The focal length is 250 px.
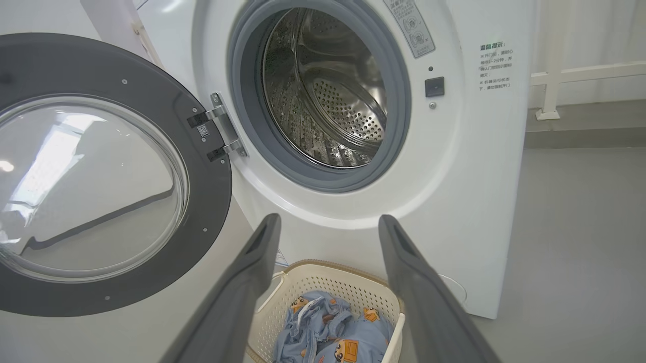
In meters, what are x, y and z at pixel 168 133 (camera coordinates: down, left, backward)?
(-0.083, 0.259, -0.417)

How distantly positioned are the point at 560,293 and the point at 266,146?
638 mm

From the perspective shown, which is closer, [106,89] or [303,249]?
[106,89]

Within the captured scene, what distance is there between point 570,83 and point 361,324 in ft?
3.56

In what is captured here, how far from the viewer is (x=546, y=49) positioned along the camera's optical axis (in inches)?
30.42

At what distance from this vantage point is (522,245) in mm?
571

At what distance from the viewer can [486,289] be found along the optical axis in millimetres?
403

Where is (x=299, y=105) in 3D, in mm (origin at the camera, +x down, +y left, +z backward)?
(-212, 61, -684)

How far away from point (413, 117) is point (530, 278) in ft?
1.51

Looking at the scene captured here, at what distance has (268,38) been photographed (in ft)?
1.39

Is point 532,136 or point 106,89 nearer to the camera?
point 106,89

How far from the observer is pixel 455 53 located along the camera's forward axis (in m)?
0.26

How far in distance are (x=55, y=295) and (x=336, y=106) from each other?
69.1 cm

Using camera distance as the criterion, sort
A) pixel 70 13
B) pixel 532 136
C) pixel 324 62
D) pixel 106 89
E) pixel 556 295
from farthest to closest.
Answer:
1. pixel 70 13
2. pixel 532 136
3. pixel 324 62
4. pixel 556 295
5. pixel 106 89

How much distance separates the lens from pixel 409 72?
11.66 inches

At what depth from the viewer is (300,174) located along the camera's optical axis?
487 mm

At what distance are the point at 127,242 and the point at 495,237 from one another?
0.60 m

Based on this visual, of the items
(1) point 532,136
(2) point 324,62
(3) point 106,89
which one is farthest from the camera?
(1) point 532,136

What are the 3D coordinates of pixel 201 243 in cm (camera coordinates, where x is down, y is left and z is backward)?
(12.4, 24.4, -50.5)

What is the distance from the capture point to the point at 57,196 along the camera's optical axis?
372 millimetres

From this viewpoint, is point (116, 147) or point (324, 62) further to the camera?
point (324, 62)

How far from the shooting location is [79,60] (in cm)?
34.2

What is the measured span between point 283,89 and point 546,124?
3.037 feet
